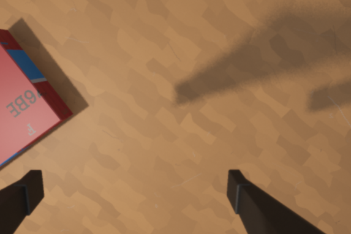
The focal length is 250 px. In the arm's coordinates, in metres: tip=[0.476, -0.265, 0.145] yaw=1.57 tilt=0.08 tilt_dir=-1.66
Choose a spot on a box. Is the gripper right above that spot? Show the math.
Box: pixel (5, 103)
Spot straight below the gripper: (152, 131)
Gap right in the image ≈ -0.112 m
Gap up in the image ≈ 0.027 m
Image right, in the arm's axes = (cos(yaw), sin(yaw)) = (cos(1.57), sin(1.57)) = (0.001, 1.000)
Image up, in the arm's axes = (-sin(yaw), cos(yaw)) = (-1.000, 0.001)
Move = gap right × image right + gap up × image up = -0.112 × (0.001, 1.000) + 0.027 × (-1.000, 0.001) = (-0.027, -0.112) m
New position = tip + move = (0.476, -0.265) + (-0.027, -0.112) = (0.449, -0.377) m
Distance to move = √((-0.027)² + (-0.112)²) = 0.115 m
Lined up (within 0.02 m)? 0.115 ≥ 0.02, so no
